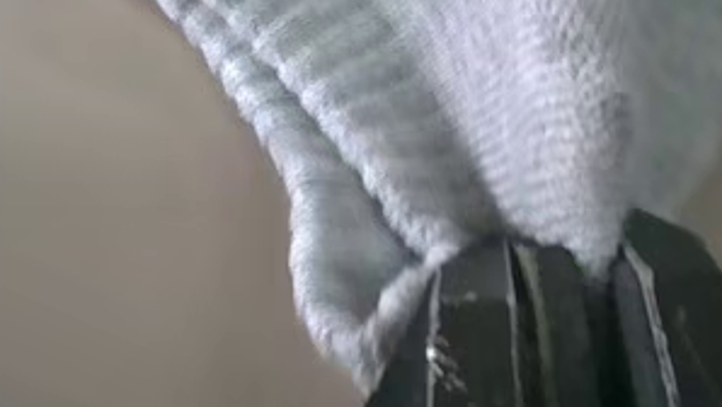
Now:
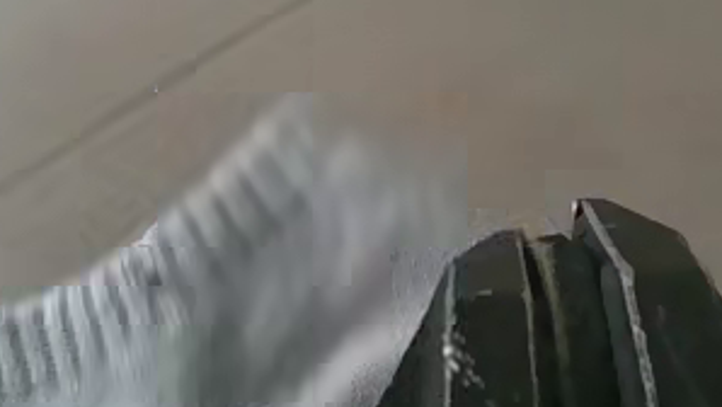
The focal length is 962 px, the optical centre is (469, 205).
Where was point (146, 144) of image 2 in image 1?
out of view
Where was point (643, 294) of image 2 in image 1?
on the gripper
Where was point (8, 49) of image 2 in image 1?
out of view
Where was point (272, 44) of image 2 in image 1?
out of view
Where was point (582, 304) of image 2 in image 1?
on the gripper
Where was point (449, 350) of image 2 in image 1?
on the gripper
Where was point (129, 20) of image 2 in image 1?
out of view
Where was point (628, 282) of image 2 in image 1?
on the gripper
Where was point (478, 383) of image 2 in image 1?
on the gripper
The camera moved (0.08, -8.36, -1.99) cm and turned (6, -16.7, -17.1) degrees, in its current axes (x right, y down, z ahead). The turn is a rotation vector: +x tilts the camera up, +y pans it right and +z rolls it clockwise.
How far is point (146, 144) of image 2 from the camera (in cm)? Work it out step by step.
In image 1: out of view, so can't triangulate
Depth ~ 15.8 cm
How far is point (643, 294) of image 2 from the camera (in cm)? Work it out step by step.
In image 1: it moves with the camera, so can't triangulate
Depth ~ 6.8 cm
